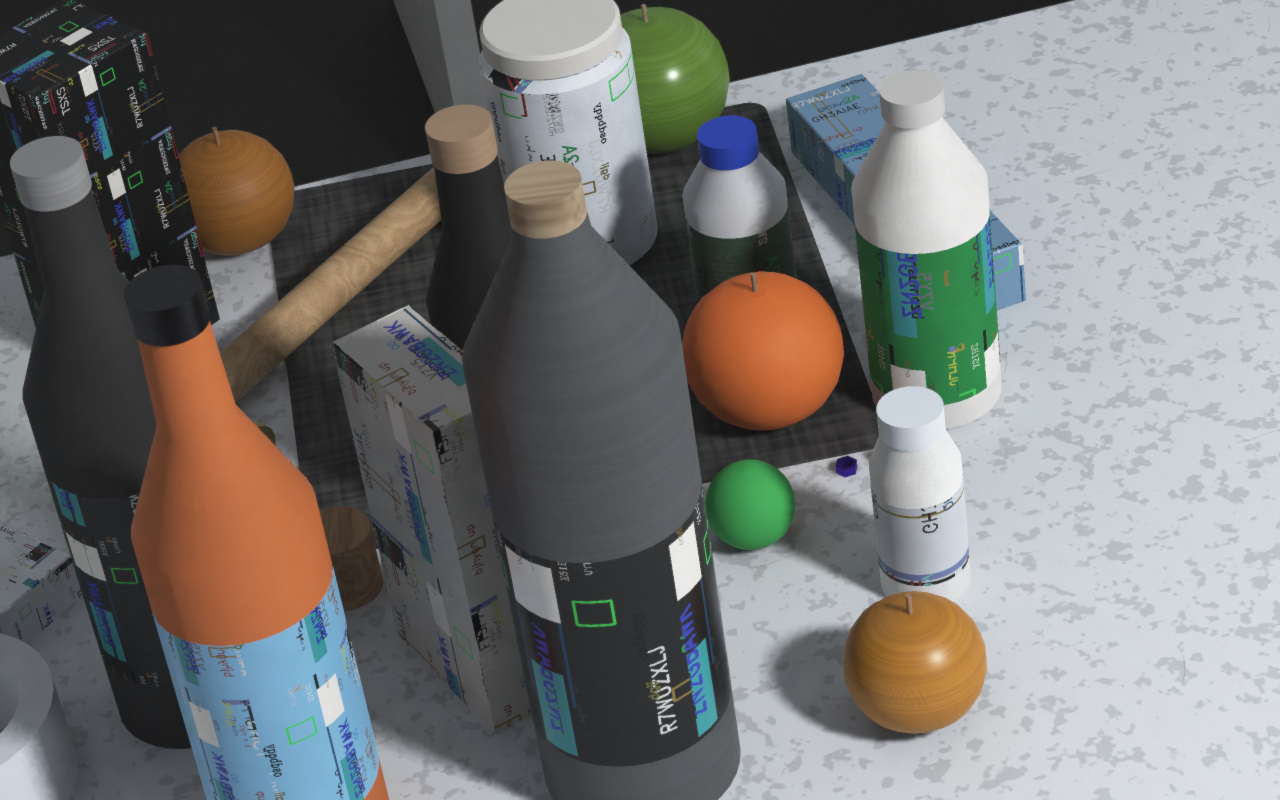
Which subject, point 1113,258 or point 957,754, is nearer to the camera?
point 957,754

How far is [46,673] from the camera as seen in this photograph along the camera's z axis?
1433 mm

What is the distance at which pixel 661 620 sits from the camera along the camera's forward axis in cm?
130.9

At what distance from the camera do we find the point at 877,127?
1720mm

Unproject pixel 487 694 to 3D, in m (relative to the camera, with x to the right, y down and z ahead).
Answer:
(-0.068, 0.132, 1.419)

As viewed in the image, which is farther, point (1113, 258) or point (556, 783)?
point (1113, 258)

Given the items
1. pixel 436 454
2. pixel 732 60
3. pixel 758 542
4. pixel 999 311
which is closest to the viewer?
pixel 436 454

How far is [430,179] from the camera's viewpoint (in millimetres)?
1753

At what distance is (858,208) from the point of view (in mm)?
1510

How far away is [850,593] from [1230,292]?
290mm

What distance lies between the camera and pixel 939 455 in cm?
142.1

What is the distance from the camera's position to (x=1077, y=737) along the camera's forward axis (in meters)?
1.388

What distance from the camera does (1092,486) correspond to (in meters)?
1.520

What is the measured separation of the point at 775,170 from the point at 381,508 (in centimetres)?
30.4

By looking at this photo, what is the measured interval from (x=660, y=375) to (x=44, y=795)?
14.67 inches

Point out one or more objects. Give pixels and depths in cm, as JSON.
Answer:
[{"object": "nut", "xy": [844, 469], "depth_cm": 154.5}]

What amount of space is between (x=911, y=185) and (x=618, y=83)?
21.4 centimetres

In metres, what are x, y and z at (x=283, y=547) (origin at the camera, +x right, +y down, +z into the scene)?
(-0.142, 0.059, 1.262)
